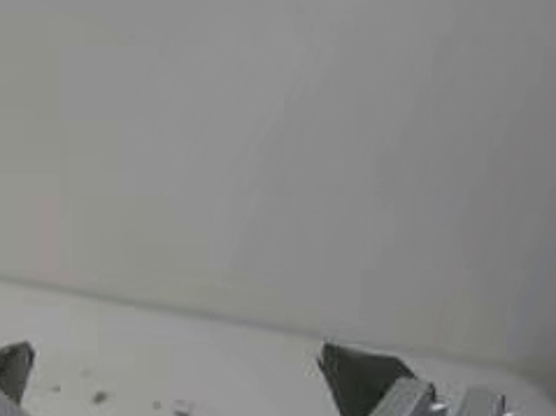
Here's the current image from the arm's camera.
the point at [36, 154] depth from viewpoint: 58.8 cm
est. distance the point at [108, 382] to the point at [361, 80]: 28.8 cm
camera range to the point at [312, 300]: 63.6 cm
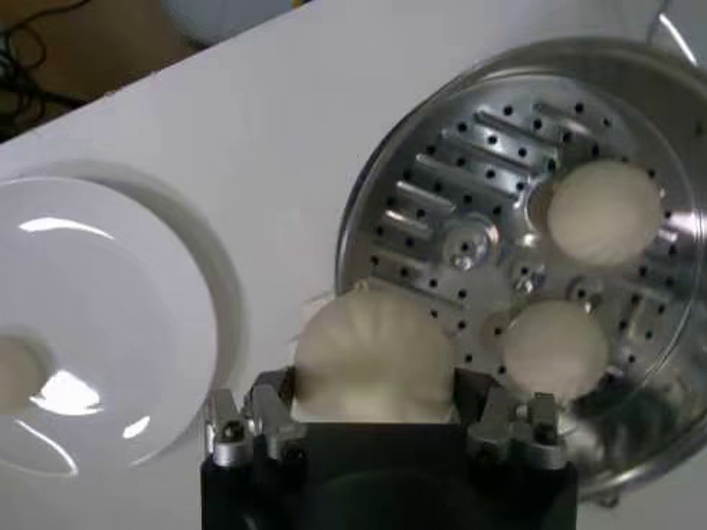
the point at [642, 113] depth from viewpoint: 34.8 cm
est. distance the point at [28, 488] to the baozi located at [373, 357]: 53.9 cm
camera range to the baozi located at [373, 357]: 22.1 cm
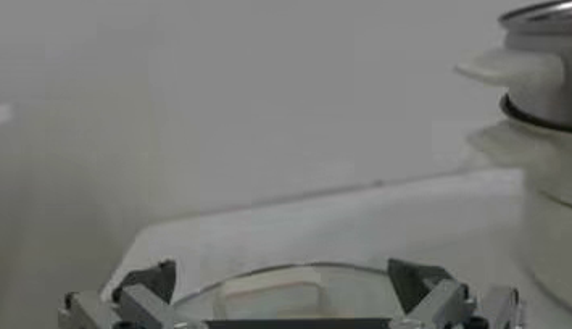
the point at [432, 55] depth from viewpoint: 69.9 cm
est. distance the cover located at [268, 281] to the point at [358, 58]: 38.7 cm
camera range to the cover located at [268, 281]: 40.4 cm
